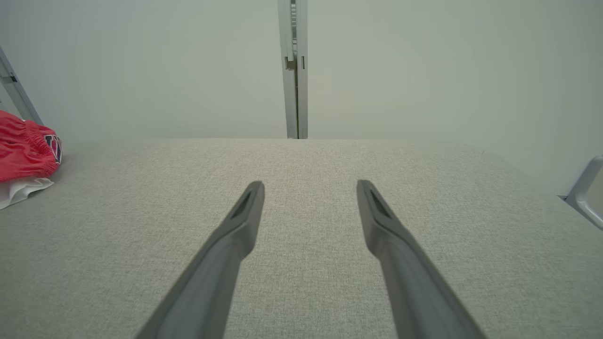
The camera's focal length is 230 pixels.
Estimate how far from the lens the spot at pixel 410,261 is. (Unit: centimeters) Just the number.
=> 7.0
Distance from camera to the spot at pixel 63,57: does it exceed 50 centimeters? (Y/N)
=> Y.
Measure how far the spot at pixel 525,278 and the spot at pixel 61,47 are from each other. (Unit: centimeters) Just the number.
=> 123.9
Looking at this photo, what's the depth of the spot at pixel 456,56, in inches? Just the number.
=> 25.4
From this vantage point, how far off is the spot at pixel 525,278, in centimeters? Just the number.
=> 21.3
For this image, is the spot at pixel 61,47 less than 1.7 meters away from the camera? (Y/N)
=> Y.
